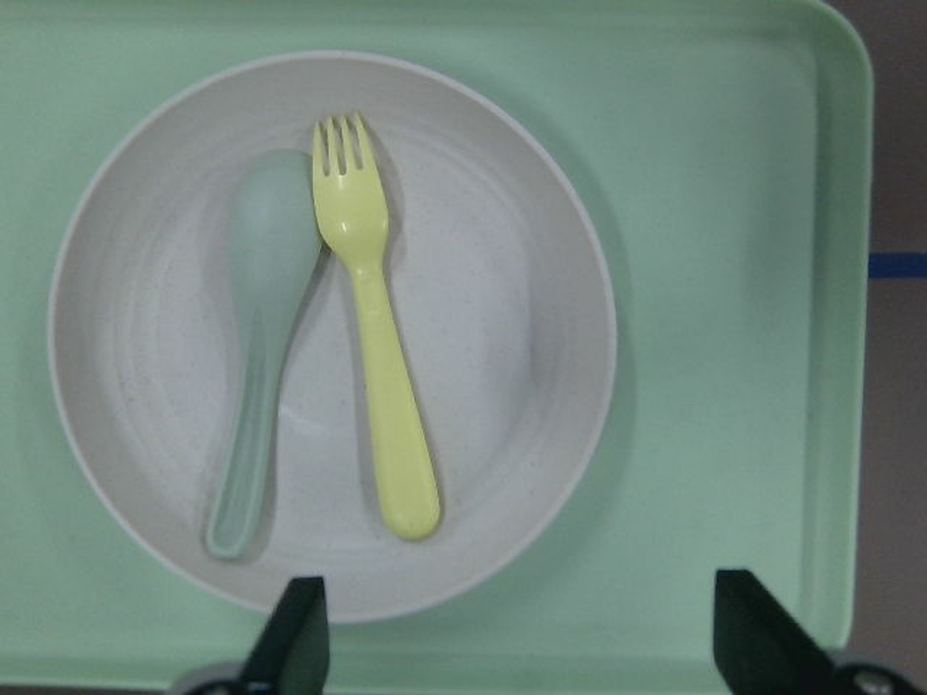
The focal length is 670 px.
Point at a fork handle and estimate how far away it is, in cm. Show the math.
Pixel: (407, 488)
Edge pixels: (366, 267), (416, 539)
Apparent span = sqrt((416 - 366)^2 + (539 - 267)^2) = 277 px
True span ≈ 10.6 cm
Distance from the camera = focal length * true span / apparent span = 670 * 10.6 / 277 = 25.6 cm
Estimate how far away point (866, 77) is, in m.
0.26
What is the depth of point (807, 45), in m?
0.26
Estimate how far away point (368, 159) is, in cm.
24.1
